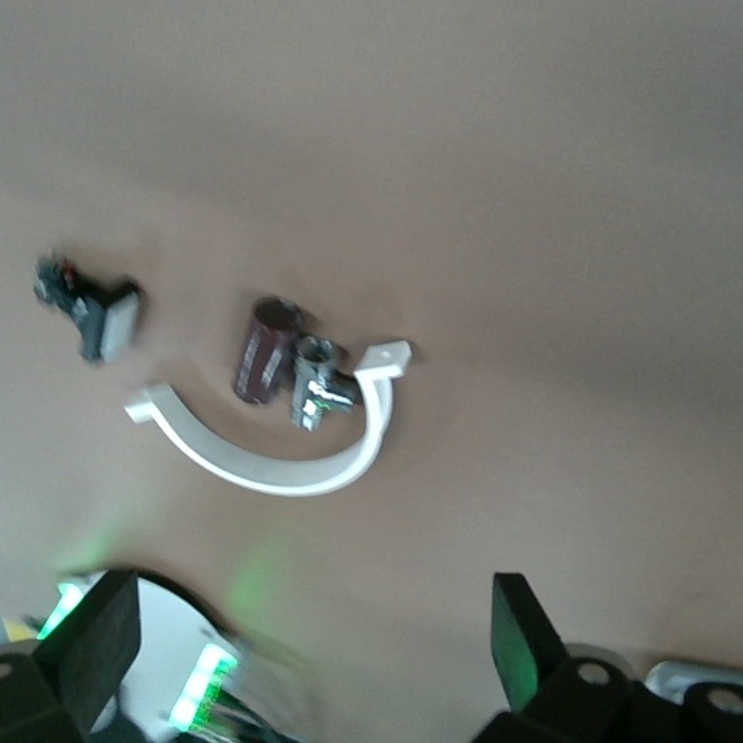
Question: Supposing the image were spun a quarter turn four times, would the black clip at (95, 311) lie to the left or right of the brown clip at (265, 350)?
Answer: Left.

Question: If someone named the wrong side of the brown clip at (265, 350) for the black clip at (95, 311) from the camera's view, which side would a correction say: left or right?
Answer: Left.

